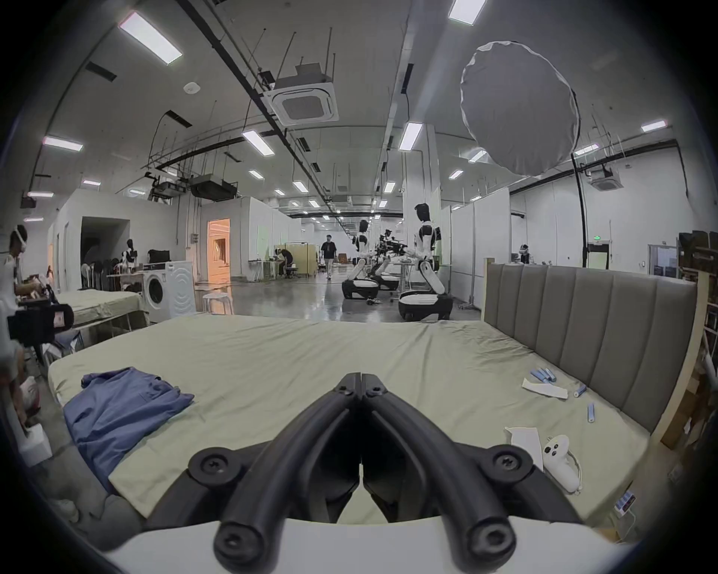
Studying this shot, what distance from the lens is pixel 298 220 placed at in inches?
320.86

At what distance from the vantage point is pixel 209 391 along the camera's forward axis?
0.44m

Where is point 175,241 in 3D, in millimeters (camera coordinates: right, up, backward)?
(-6713, 1686, -5790)

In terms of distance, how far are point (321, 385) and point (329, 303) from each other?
3.56 metres

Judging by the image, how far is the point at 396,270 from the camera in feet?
18.94

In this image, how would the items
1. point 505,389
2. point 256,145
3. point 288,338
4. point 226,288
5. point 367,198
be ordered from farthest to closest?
point 367,198 → point 226,288 → point 256,145 → point 288,338 → point 505,389

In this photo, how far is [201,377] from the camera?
490 mm

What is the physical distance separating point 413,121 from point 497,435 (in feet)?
14.91

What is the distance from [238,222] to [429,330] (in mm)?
7840

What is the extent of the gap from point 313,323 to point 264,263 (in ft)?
24.09

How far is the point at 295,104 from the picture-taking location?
2.40 metres

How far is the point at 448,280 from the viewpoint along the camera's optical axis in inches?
171.88

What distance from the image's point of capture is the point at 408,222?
6174 millimetres

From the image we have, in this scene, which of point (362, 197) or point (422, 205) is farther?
point (362, 197)

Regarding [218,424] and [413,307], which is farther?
[413,307]

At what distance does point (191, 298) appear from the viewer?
8.186 feet

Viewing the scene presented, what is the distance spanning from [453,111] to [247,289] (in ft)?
25.98

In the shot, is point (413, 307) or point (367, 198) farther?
point (367, 198)

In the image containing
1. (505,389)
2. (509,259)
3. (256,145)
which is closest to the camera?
(505,389)

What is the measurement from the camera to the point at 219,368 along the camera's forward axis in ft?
1.86

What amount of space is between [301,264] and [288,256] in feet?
1.99

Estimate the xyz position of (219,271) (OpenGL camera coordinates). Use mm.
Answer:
(-5460, 630, -7190)

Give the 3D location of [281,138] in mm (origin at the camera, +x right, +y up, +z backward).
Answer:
(-1757, 3398, -3890)
